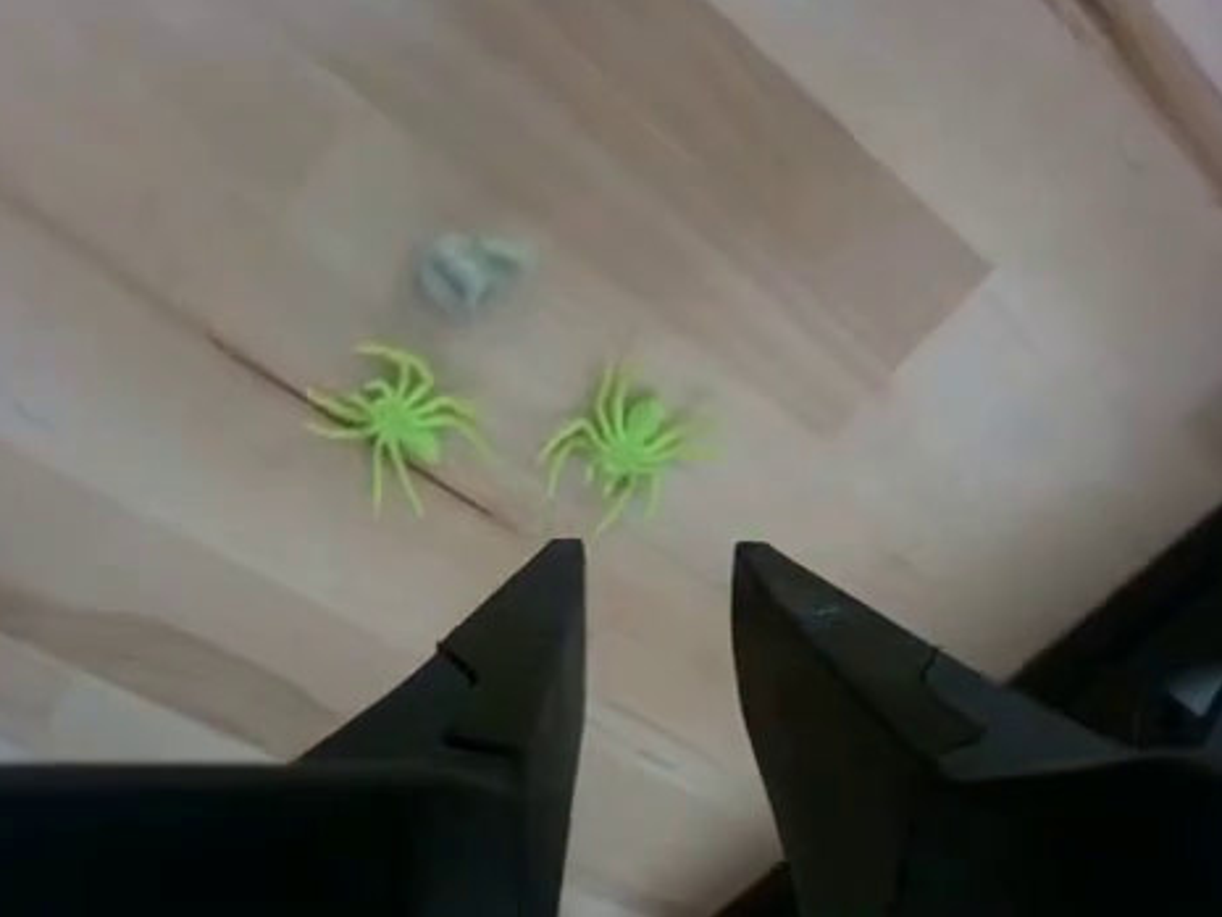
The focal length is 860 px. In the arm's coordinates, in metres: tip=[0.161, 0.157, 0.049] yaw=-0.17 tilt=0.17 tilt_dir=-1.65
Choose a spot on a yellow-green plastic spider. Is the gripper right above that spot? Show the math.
Yellow-green plastic spider: pixel (634, 437)
Where the gripper would land: (649, 391)
Gap right in the picture ≈ -0.003 m
Gap up in the picture ≈ -0.009 m
Picture right, in the arm's axes = (cos(yaw), sin(yaw)) = (cos(-0.17), sin(-0.17)) = (0.986, -0.169)
Picture up, in the arm's axes = (-sin(yaw), cos(yaw)) = (0.169, 0.986)
Move = gap right × picture right + gap up × picture up = -0.003 × (0.986, -0.169) + (-0.009) × (0.169, 0.986) = (-0.004, -0.008) m
Goal = tip + move = (0.161, 0.157) + (-0.004, -0.008) = (0.157, 0.149) m
Length of the move = √((-0.004)² + (-0.008)²) = 0.009 m
Lined up (within 0.02 m)? 0.009 < 0.02, so yes
